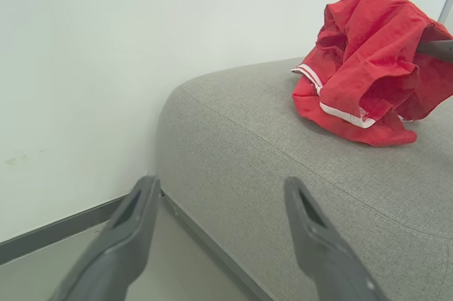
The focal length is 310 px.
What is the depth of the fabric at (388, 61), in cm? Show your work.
Actual size ≈ 18.4 cm
Endpoints: (348, 139), (417, 8)
Apparent size = √((417 - 348)² + (139 - 8)²) = 148 px
Distance from the camera = focal length × actual size / apparent size = 310 × 18.4 / 148 = 38.5 cm
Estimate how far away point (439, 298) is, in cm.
32.2
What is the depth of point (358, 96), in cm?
37.5
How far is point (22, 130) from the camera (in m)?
0.51
